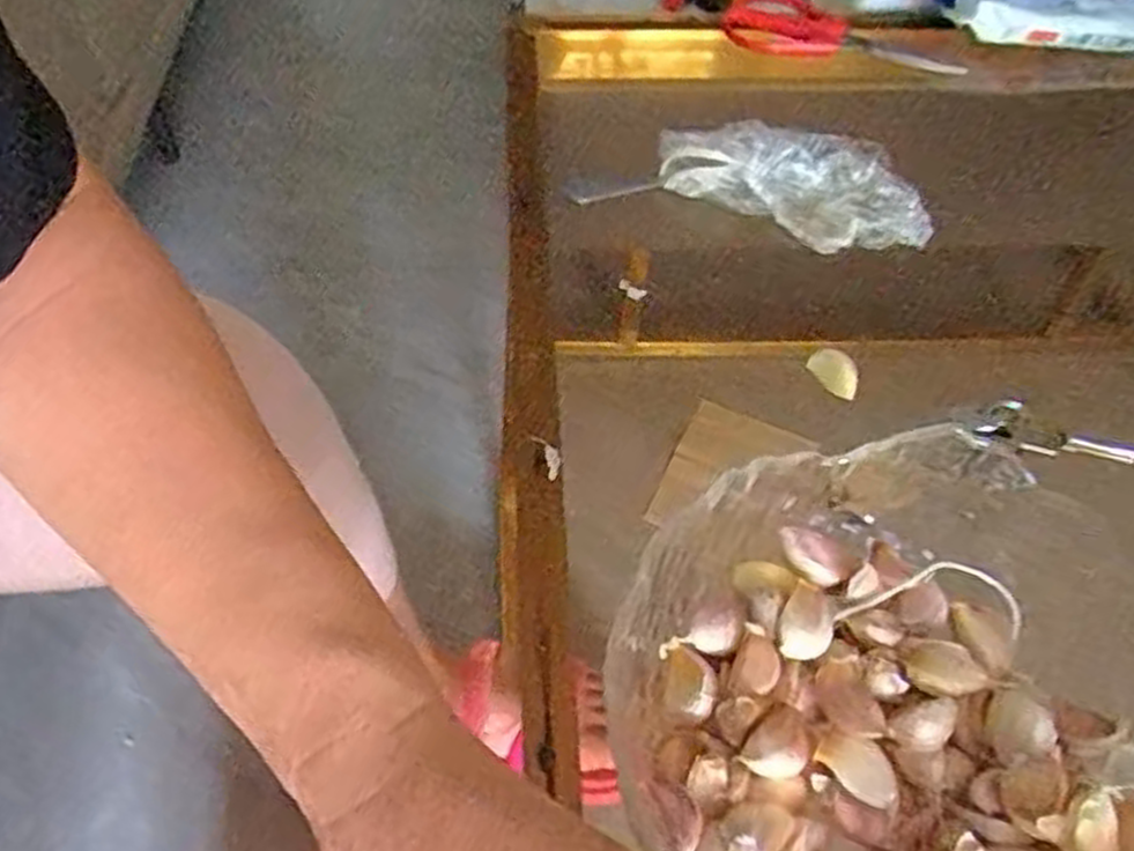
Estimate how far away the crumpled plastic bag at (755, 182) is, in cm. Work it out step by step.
Edge pixels: (589, 184), (919, 249)
Actual span ≈ 19.5 cm
Apparent span = √((919 − 589)² + (249 − 184)²) = 336 px
Focal length ≈ 900 px
Depth = focal length × actual span ÷ apparent span = 900 × 19.5 ÷ 336 = 52.2 cm
